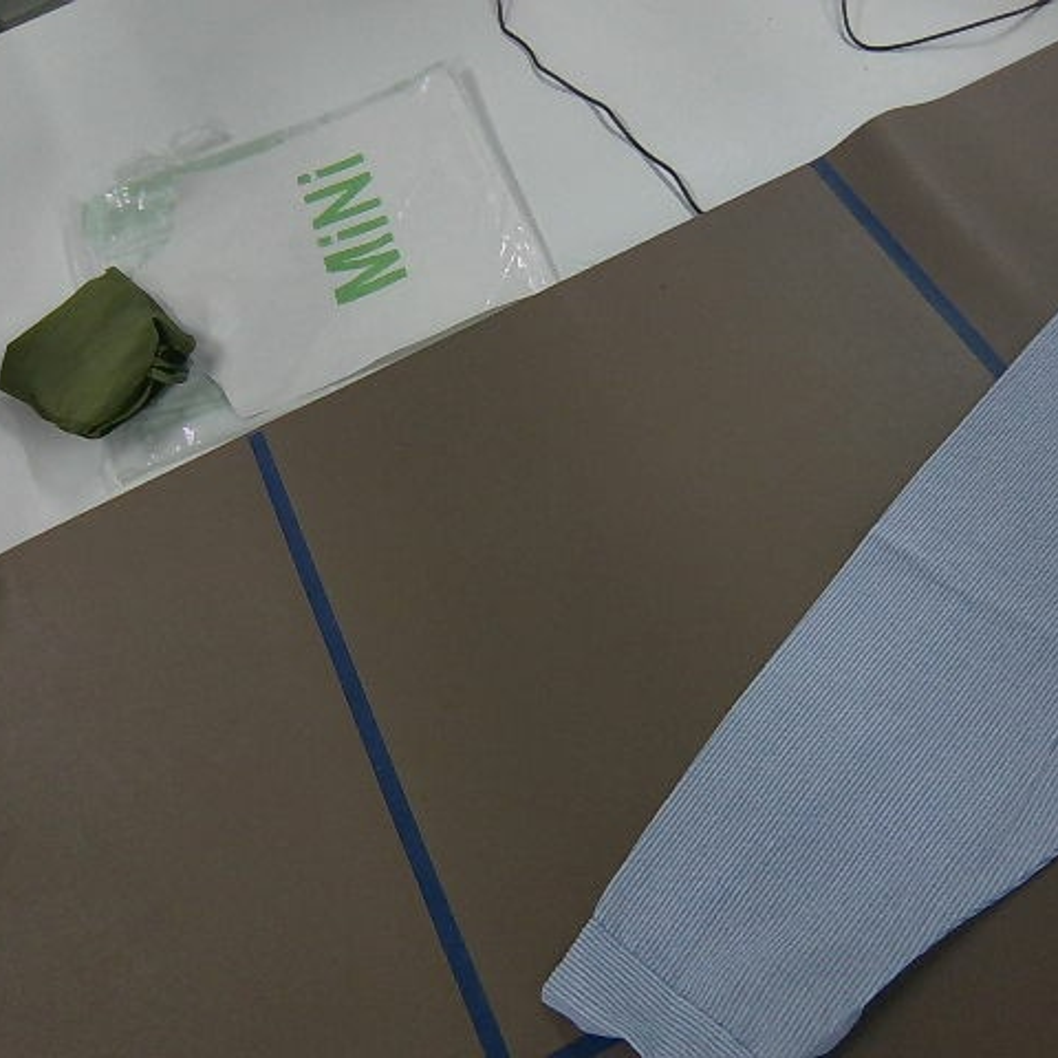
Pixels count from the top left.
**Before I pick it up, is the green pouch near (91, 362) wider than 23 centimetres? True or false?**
false

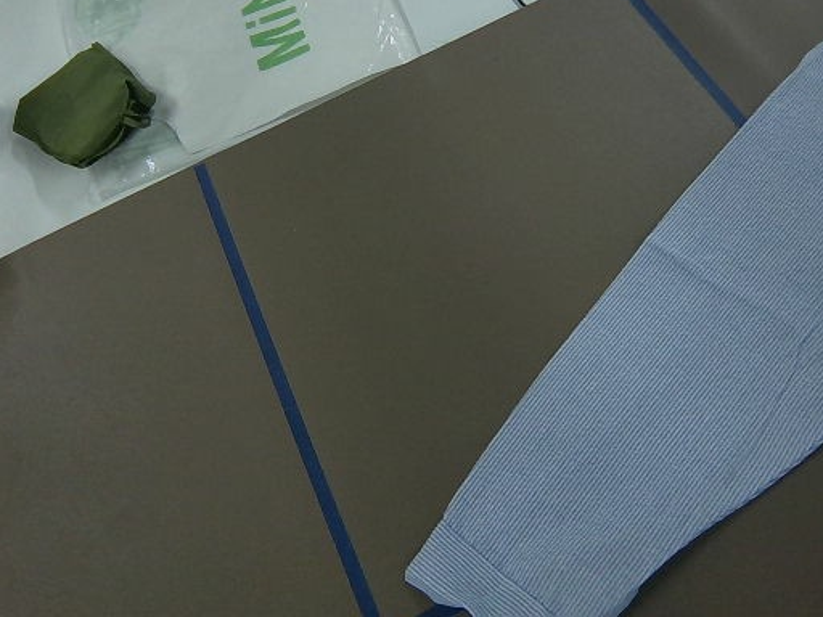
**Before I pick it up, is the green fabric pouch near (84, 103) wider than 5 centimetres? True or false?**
true

